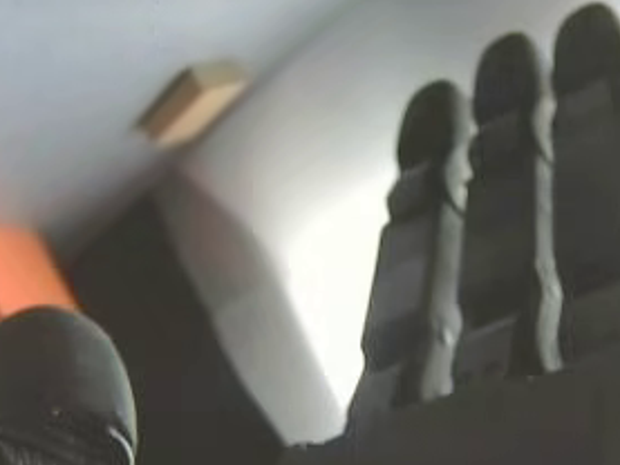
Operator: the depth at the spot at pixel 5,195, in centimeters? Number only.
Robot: 43.3
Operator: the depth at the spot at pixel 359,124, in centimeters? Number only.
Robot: 43.6
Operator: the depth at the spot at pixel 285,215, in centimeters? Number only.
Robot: 49.1
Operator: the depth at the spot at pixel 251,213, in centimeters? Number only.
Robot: 50.6
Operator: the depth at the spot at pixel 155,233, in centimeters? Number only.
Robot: 66.1
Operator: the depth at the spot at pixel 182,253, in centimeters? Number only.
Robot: 62.4
